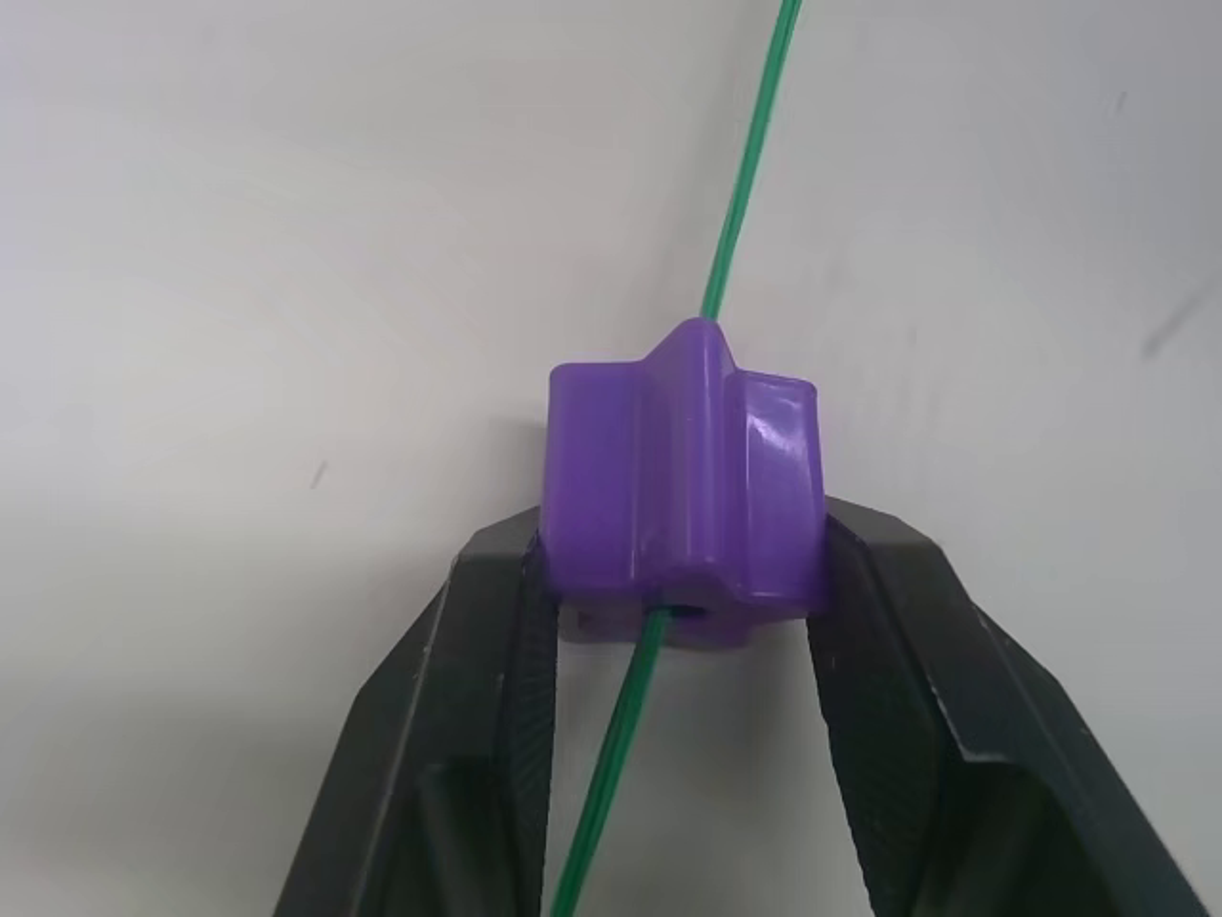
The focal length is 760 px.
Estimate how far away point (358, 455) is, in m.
0.108
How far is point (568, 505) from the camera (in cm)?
8.5
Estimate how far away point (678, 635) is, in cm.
9.6
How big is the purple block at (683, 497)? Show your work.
Real span ≈ 4.0 cm
Edges: (675, 640), (695, 320)
Apparent span = √((695 - 675)² + (640 - 320)²) = 321 px
